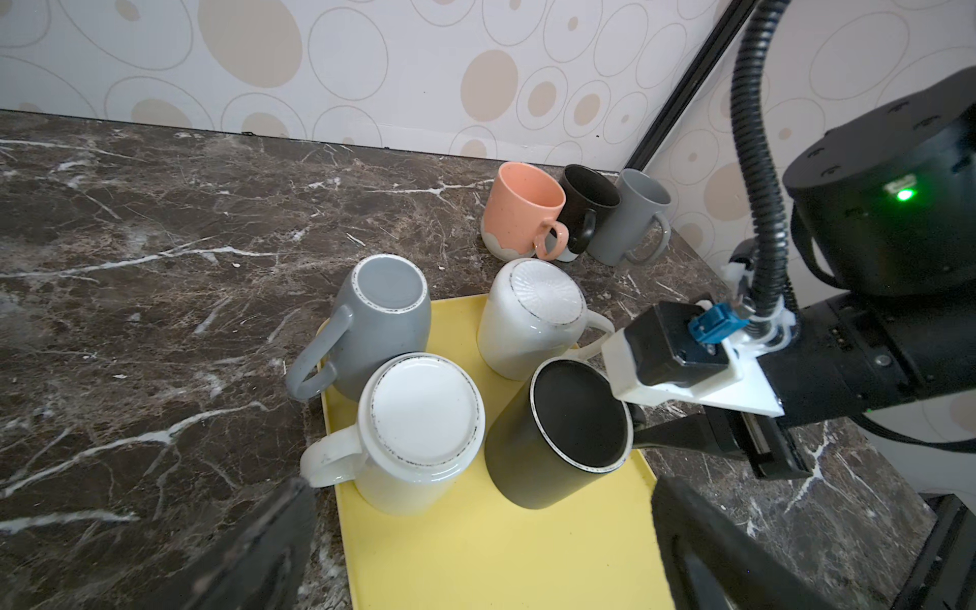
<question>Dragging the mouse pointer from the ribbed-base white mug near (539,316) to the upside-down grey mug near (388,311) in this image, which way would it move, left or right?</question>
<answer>Left</answer>
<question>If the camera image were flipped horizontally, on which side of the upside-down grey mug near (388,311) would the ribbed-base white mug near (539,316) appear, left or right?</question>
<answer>Left</answer>
